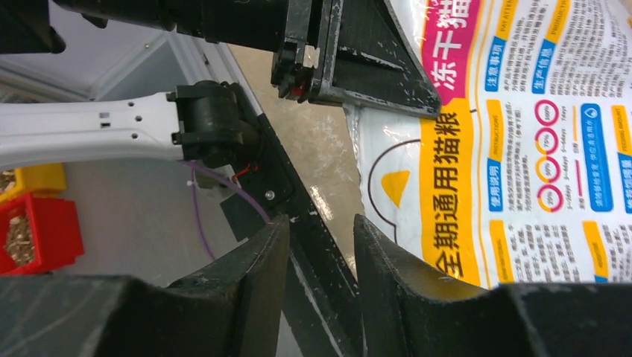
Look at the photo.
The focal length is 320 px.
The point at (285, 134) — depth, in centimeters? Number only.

47.3

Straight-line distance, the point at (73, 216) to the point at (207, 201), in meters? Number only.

0.293

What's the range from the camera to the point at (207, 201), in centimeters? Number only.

49.9

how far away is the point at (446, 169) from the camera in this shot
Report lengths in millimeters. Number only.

201

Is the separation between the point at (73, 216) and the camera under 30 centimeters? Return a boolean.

False

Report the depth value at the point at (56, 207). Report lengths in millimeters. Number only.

559

